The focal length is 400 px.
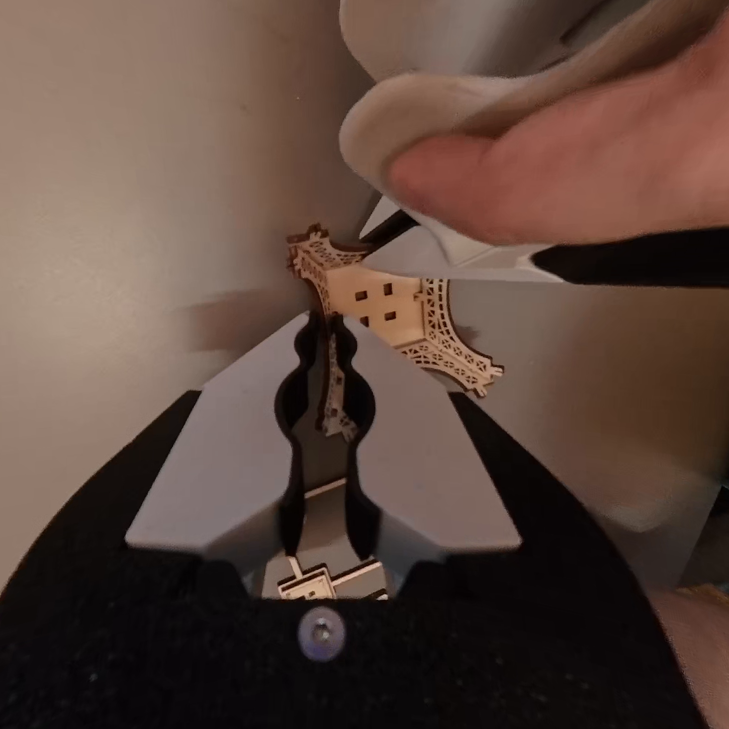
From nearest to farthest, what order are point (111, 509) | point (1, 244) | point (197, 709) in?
1. point (197, 709)
2. point (111, 509)
3. point (1, 244)

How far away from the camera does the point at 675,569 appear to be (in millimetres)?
325

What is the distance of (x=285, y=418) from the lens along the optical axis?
9.5 cm

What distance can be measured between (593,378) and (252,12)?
210 mm

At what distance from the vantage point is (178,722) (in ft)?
0.14

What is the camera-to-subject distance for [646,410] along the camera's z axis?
0.789ft

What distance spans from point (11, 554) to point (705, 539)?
50.4 cm

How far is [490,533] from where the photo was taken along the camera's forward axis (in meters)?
0.07

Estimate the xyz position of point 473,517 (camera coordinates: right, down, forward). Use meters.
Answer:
(0.018, 0.026, 0.071)

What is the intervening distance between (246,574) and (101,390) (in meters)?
0.10

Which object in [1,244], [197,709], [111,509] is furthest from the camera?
[1,244]

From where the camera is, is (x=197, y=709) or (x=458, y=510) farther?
(x=458, y=510)

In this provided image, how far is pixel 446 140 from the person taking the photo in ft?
0.20

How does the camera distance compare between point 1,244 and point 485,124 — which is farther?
point 1,244

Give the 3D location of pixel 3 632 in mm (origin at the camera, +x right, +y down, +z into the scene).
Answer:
(-48, 36, 49)

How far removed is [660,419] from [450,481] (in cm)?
22.8

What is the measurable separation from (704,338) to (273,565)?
9.98 inches

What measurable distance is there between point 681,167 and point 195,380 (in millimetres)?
141

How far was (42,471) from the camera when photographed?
135mm

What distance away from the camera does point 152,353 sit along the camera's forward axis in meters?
0.13

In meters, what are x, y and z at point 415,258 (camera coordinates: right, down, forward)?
(0.014, -0.030, 0.117)

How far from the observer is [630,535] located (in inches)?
11.24

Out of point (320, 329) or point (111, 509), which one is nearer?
point (111, 509)
